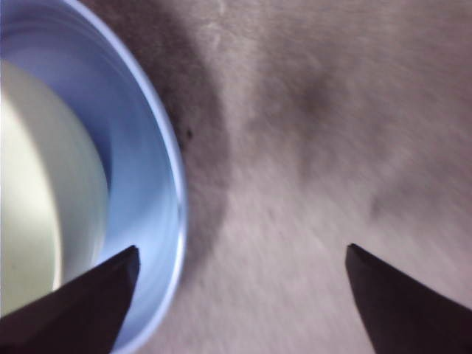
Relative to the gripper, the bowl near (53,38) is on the left.
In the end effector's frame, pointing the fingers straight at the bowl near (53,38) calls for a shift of 3.9 inches to the left and 3.0 inches up.
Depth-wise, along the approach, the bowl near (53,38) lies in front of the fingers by 3.3 inches.
